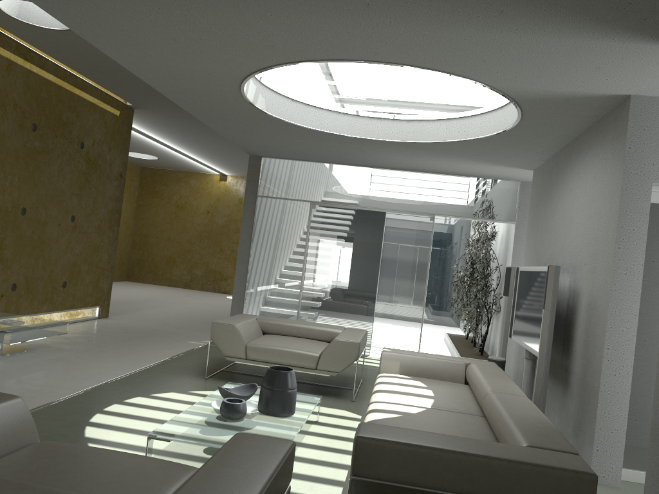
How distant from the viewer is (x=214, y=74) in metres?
4.64

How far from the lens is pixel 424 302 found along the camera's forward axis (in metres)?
7.97

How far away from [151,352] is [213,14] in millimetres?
4314

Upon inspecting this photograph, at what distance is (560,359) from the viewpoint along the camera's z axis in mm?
4954

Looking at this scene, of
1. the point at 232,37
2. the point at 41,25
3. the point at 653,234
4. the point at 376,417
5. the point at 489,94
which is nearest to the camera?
the point at 376,417

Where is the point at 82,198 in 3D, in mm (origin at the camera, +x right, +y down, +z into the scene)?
(-3410, -671, 7885)

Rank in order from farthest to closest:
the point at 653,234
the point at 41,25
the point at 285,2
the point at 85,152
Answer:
the point at 85,152 > the point at 41,25 > the point at 653,234 > the point at 285,2

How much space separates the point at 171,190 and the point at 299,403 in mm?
12861

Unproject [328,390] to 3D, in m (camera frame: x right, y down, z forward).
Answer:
(-0.01, 1.44, 5.73)

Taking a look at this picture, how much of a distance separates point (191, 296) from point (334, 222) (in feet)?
22.8

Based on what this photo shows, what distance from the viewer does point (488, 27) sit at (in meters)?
3.18

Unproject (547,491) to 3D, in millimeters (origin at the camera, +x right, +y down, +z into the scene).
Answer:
(901, 1010, 2354)

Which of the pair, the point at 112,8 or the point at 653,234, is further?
the point at 653,234

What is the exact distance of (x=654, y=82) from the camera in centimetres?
370

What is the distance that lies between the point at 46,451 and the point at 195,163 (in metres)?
12.7

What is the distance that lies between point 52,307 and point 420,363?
16.8ft

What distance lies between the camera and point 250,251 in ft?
27.5

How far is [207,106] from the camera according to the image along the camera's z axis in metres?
5.75

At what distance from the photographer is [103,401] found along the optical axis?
4472 mm

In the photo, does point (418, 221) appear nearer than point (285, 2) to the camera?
No

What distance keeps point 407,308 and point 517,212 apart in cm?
203

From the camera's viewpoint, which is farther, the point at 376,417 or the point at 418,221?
the point at 418,221

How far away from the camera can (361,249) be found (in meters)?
8.14
